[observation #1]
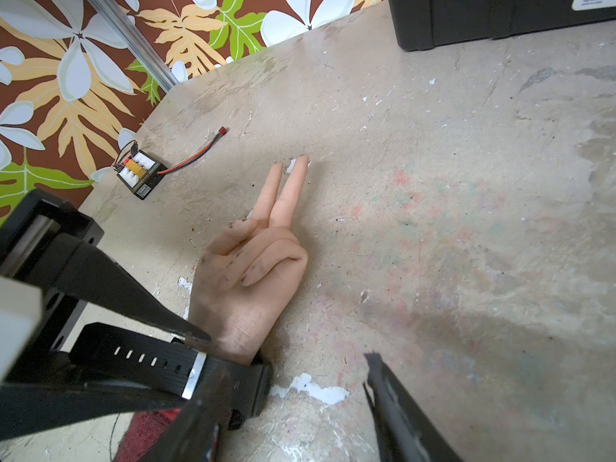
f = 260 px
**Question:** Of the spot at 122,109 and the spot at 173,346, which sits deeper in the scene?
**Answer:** spot at 122,109

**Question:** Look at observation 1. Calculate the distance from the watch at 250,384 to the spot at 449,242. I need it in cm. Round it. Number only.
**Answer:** 16

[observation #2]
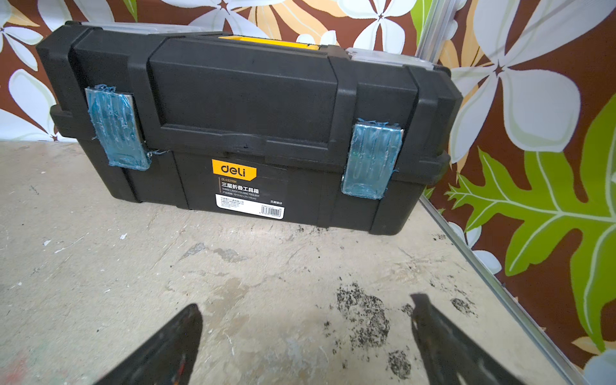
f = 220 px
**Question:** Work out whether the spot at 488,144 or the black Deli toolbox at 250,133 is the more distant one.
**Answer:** spot at 488,144

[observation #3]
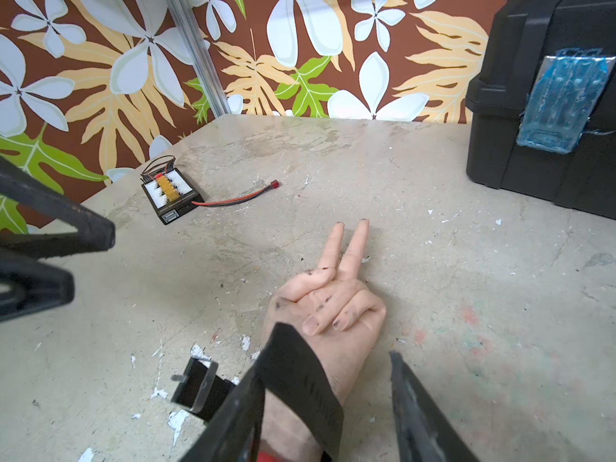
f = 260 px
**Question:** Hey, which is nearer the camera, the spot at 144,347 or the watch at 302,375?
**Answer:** watch at 302,375

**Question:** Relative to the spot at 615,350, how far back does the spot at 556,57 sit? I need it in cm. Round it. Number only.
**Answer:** 3

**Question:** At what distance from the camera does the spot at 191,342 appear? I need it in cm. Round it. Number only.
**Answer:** 26

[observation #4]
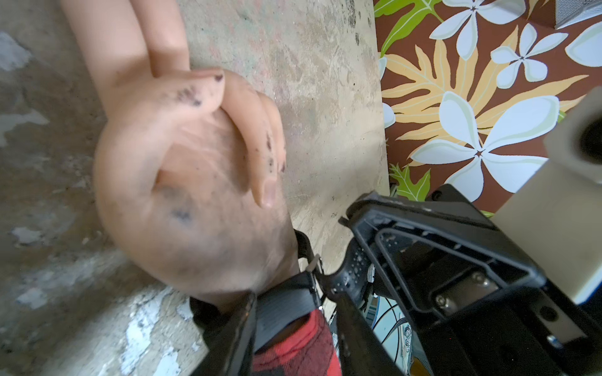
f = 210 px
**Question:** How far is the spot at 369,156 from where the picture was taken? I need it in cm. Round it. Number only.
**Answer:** 42

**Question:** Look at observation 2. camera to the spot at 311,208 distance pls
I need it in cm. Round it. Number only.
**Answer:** 27

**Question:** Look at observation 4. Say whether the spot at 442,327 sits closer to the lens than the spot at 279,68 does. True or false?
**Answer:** true

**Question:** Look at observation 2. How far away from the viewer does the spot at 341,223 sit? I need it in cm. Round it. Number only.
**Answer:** 28

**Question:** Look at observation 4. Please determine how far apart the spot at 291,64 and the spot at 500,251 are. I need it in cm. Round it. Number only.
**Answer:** 21

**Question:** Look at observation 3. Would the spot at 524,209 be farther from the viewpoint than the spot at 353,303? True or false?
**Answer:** true

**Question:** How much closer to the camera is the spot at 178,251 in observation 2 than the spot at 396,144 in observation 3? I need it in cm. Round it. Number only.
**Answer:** 19

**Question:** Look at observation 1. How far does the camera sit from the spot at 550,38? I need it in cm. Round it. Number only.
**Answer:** 24

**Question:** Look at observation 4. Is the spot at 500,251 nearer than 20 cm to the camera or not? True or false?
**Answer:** true

